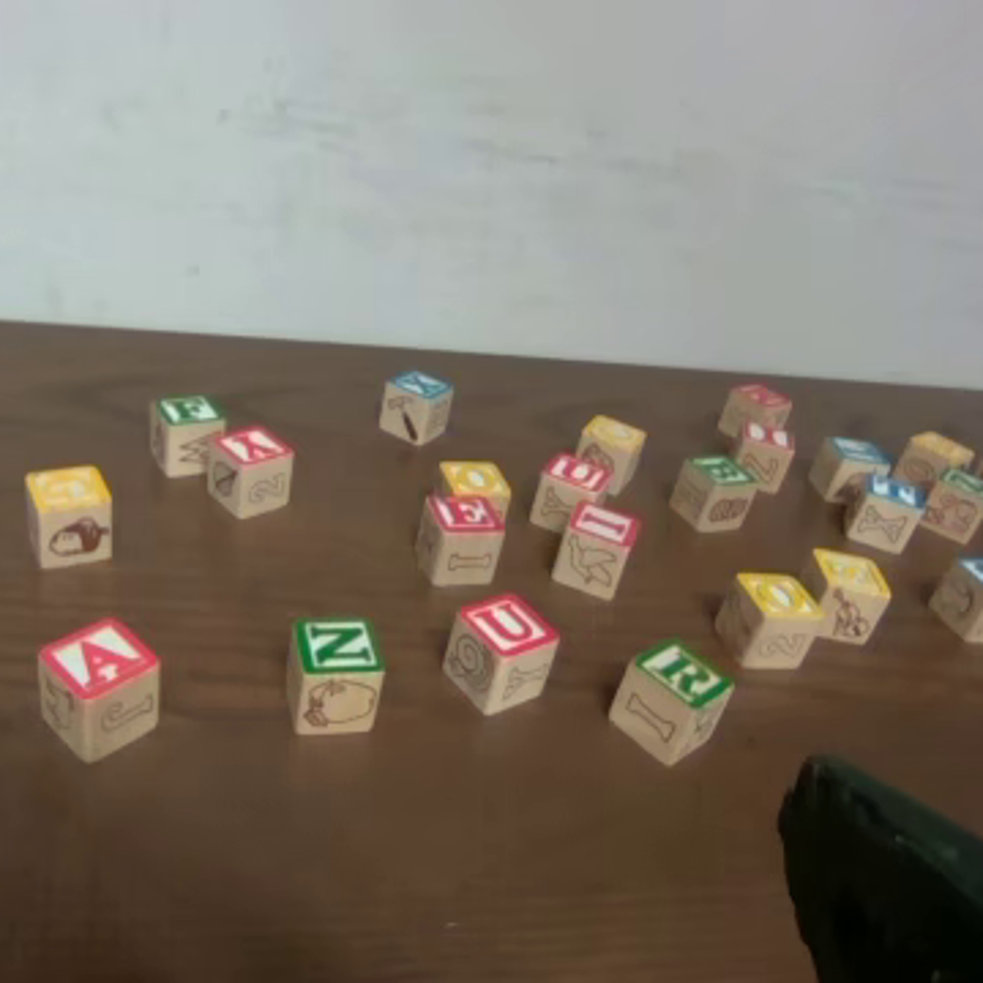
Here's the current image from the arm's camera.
Would it be a mistake to describe the block at (96, 667) as being to the left of the cube at (503, 640) in this photo? no
If you edit the photo so the cube at (503, 640) and the block at (96, 667) trade places, would the cube at (503, 640) then be on the right or left of the block at (96, 667)? left
